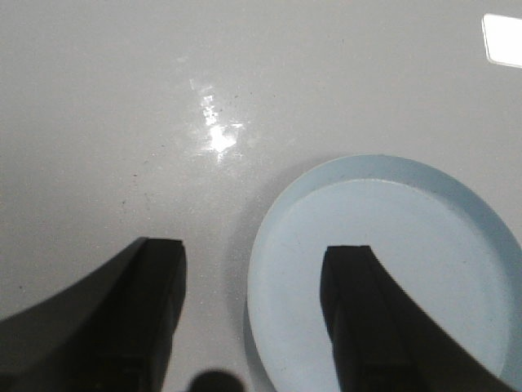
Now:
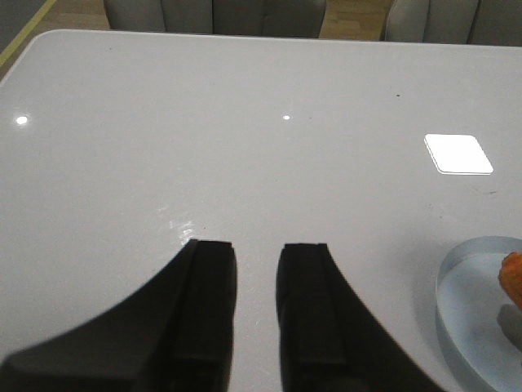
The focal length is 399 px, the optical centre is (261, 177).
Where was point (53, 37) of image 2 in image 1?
out of view
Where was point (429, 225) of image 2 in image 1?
out of view
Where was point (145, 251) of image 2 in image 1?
[148, 115]
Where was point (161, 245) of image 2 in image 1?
[171, 110]
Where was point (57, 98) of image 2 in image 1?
out of view
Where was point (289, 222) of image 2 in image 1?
[351, 101]
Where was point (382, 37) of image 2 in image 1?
out of view
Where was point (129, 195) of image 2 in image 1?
[129, 31]
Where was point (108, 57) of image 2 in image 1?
out of view
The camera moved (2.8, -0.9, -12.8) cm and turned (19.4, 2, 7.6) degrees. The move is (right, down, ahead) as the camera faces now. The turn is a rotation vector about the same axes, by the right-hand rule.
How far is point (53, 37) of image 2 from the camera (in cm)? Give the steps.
In image 1: out of view, so can't triangulate
Depth by eye ≈ 74.4 cm
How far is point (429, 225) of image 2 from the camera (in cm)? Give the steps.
In image 1: out of view, so can't triangulate
Depth by eye ≈ 47.2 cm
